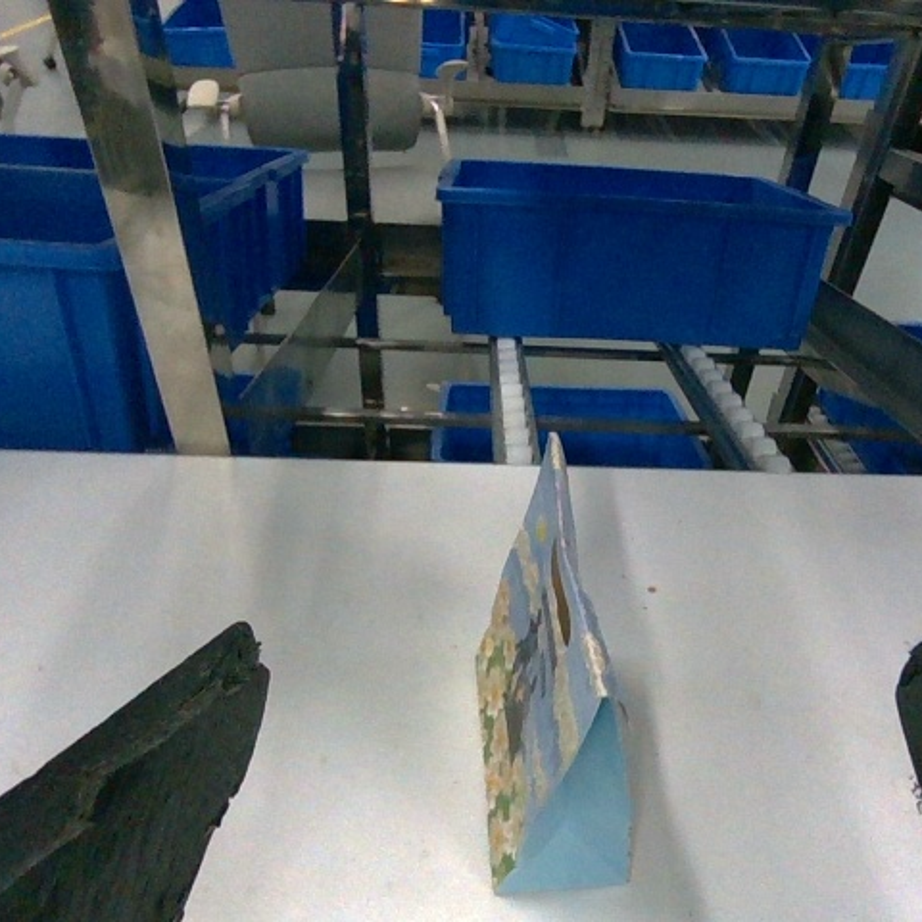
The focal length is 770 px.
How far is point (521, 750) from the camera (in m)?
0.314
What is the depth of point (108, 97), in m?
0.374
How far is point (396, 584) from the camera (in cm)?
44.8
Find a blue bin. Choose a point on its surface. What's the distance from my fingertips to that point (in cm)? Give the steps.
Where the fingertips would meet: at (585, 650), depth ≈ 10.1 cm
Blue bin: at (558, 248), depth ≈ 87.5 cm
Forward = object depth - fingertip depth = 87.5 - 10.1 = 77.4 cm
Right of the fingertips ≈ 3.7 cm
Down from the fingertips ≈ -28.3 cm
Total distance = √(forward² + right² + down²) = √(77.4² + 3.7² + (-28.3)²) = 82.5 cm
